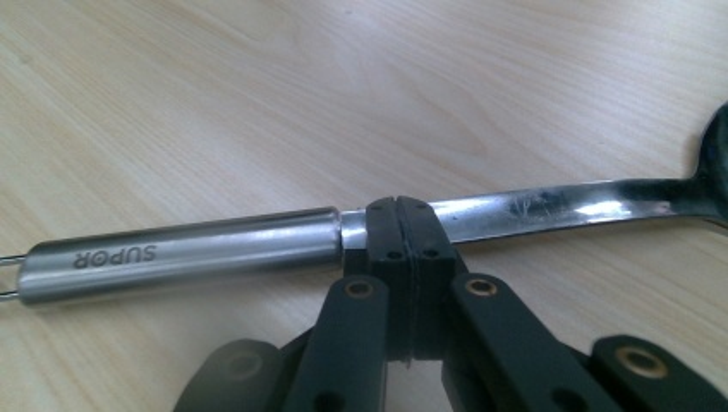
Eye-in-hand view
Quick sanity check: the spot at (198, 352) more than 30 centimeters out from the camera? No.
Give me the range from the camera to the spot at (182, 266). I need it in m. ~0.117 meters.
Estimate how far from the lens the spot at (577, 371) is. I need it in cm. ~5.1 centimeters.
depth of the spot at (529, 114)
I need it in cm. ~17.4 centimeters.
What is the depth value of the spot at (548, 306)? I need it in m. ~0.129 meters.
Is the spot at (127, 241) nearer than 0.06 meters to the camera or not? No.
